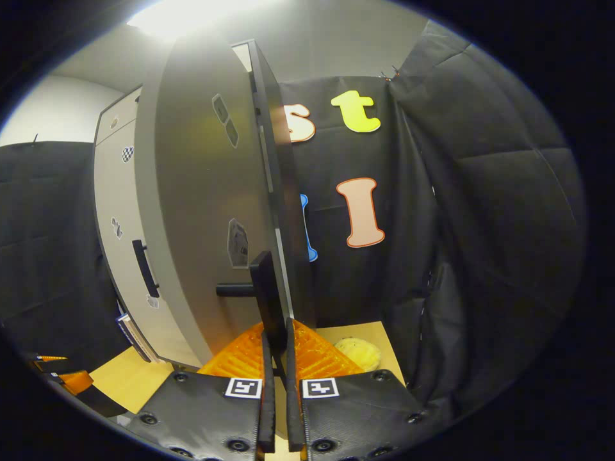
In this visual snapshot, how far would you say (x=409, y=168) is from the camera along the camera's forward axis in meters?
0.73

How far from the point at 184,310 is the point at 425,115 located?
85.0 cm

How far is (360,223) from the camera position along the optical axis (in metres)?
0.78

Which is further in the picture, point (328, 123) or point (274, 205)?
point (328, 123)

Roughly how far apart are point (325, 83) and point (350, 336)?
123.5 centimetres

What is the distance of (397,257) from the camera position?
793 mm

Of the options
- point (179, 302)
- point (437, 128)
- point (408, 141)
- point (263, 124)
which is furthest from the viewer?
point (408, 141)

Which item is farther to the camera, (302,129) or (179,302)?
(302,129)

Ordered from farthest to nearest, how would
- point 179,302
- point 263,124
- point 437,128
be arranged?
point 437,128 → point 263,124 → point 179,302

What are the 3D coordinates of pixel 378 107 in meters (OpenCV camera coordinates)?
(0.333, -0.605, 0.709)

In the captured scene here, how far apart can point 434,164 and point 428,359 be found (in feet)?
3.00

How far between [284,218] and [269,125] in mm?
159

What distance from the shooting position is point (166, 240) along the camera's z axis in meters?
0.07

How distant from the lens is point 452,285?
2.081ft

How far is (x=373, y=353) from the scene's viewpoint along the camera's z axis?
0.50 meters

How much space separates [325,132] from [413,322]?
1.00 meters

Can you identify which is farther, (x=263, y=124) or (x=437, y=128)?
(x=437, y=128)

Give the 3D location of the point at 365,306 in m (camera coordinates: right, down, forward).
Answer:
(0.266, 0.375, 0.830)

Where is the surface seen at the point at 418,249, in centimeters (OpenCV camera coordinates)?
(46.0, 8.3, 75.4)

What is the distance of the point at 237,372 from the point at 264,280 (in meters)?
0.06

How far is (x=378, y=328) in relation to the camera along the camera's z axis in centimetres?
74.6

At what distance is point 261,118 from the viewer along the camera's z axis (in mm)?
263

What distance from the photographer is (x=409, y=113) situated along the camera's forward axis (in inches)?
25.17
